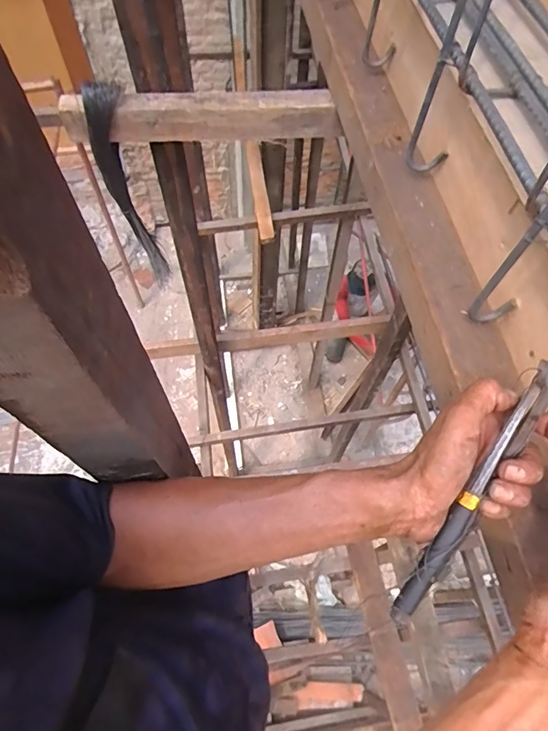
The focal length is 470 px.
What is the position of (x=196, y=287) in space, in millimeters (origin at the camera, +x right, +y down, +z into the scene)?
(-198, -200, 1193)

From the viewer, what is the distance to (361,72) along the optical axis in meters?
0.703

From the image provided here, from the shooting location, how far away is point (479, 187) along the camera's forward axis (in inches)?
19.68

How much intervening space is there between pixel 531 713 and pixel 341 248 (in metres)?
2.081

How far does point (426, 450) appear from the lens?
0.319 meters

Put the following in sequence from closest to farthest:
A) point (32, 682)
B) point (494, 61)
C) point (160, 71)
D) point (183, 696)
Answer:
point (32, 682) < point (183, 696) < point (494, 61) < point (160, 71)

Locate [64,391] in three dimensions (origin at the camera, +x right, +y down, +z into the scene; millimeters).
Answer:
(-99, 12, 219)

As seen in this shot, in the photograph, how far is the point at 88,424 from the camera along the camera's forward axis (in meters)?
0.255

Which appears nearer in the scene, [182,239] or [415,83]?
[415,83]

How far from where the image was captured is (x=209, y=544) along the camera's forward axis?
34.0 centimetres

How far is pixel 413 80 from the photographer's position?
2.053ft

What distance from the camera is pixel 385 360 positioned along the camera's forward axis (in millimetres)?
1705

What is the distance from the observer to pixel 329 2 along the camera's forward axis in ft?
2.560

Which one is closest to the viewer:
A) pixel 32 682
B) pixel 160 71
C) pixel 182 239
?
pixel 32 682

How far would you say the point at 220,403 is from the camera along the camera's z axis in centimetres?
184.3

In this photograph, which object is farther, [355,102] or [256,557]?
[355,102]

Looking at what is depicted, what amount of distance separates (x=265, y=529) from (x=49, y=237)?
245 mm

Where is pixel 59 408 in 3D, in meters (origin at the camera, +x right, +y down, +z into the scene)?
(-0.108, 0.021, 0.234)

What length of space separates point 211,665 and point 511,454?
0.288 m

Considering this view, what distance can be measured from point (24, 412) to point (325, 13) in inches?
32.80

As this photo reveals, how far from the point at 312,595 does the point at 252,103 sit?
1.167 meters

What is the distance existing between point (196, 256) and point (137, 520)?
0.852 meters

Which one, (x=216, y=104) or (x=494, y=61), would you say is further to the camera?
(x=216, y=104)
